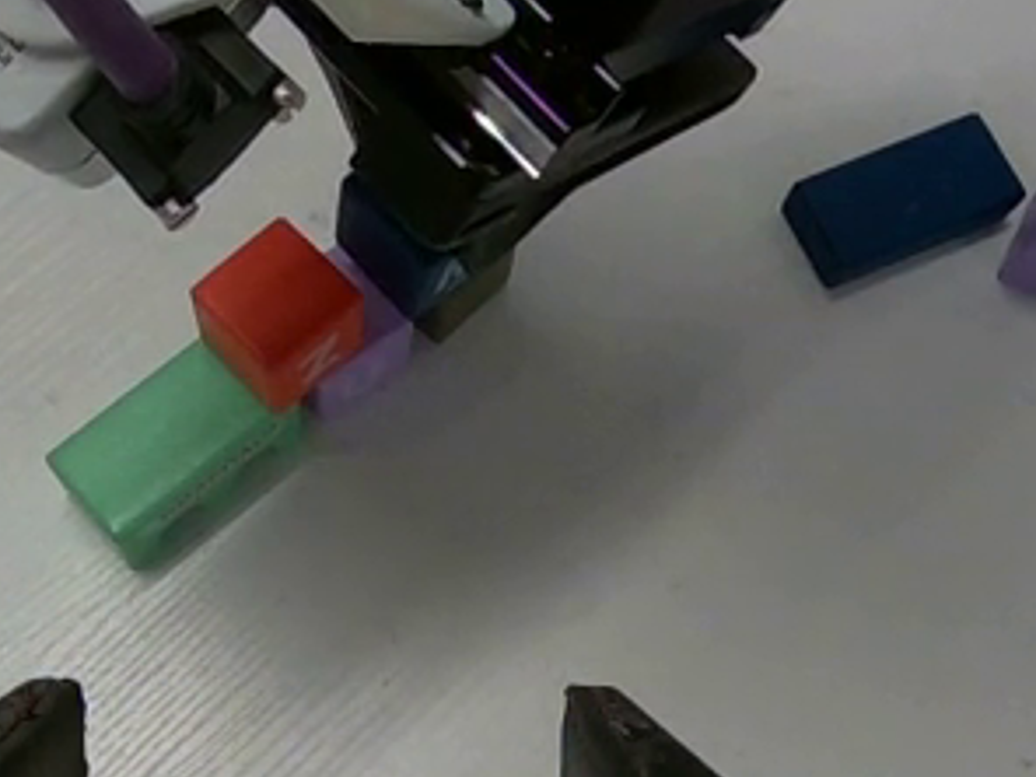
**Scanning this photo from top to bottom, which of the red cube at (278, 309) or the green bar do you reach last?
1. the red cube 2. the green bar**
2

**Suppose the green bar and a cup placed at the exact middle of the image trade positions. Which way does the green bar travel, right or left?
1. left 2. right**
2

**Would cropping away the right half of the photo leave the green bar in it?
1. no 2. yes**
2

